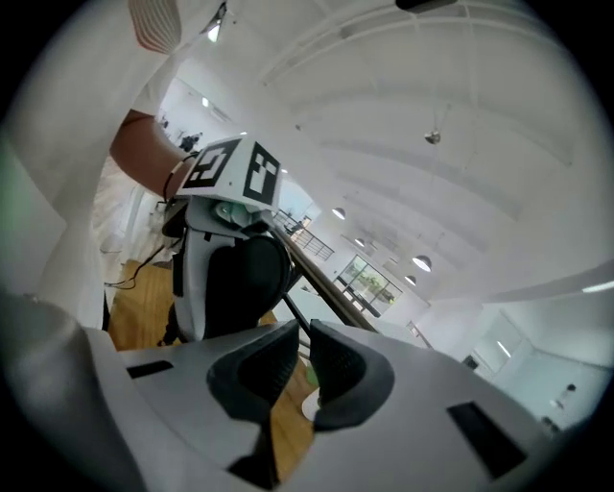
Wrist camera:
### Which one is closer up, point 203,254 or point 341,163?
Point 203,254

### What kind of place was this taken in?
It is a bright, open indoor space with white walls, a high white ceiling and hanging lamps.

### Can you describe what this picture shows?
A fisheye view past a gripper's dark fingers shows a person's arm beside a second device topped with black-and-white marker patterns, in a bright white room with hanging lamps.

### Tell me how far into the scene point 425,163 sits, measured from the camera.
Approximately 2.07 m

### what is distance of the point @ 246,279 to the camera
Approximately 0.13 m

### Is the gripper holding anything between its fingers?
No, there doesn't appear to be anything held between its dark fingertips.

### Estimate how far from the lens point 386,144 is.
Approximately 2.42 m

